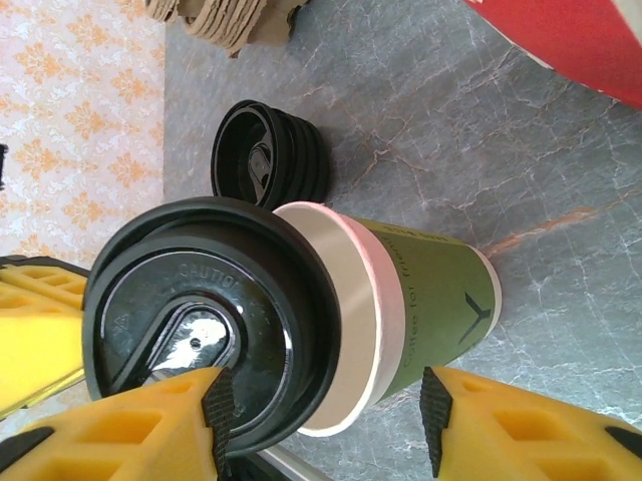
(1) Who is nearer to the camera, the spot at (527, 431) or the spot at (235, 320)?
Solution: the spot at (527, 431)
(2) The spot at (440, 346) or the spot at (328, 251), farther from camera?
Solution: the spot at (440, 346)
(3) Camera-wise, the spot at (450, 99) or the spot at (312, 165), which is closer?
Solution: the spot at (450, 99)
(4) How far away from the viewer does the spot at (384, 310) sit?
Solution: 0.120 metres
(5) Let me check the distance from the spot at (440, 346) to the spot at (527, 431).
Solution: 0.082 metres
